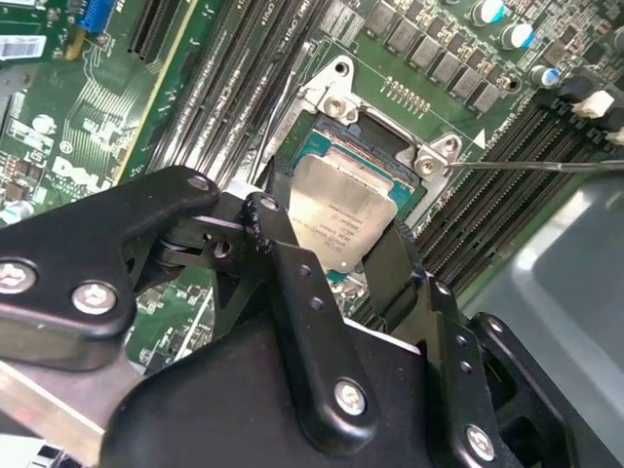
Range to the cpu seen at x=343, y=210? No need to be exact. 6 inches
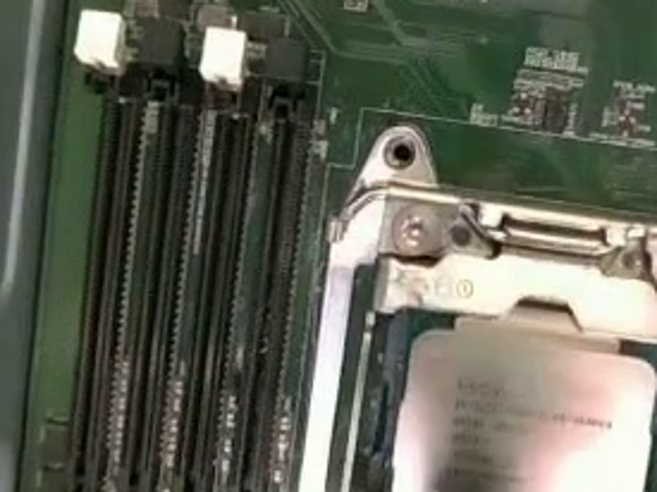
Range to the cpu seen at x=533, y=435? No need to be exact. 6 inches
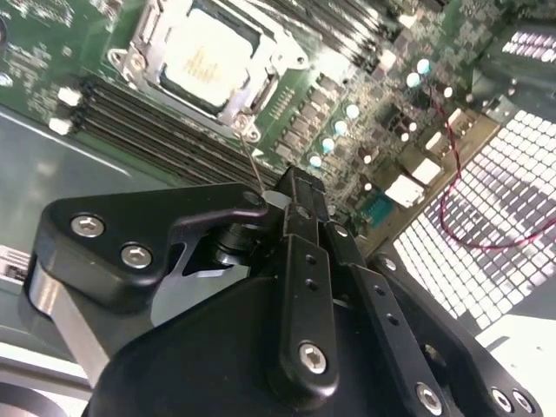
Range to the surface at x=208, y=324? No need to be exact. 3 inches
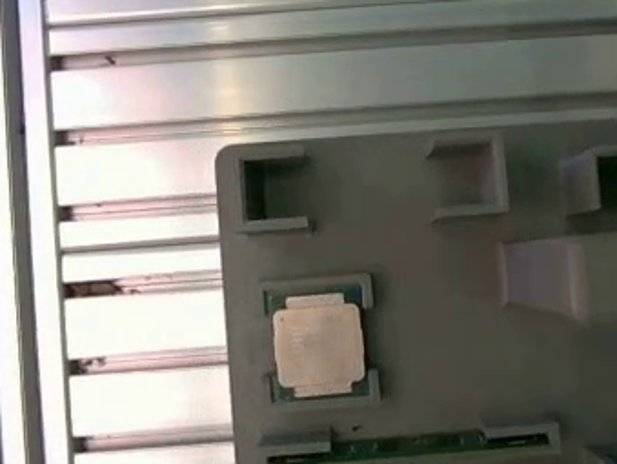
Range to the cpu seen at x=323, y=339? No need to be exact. 14 inches
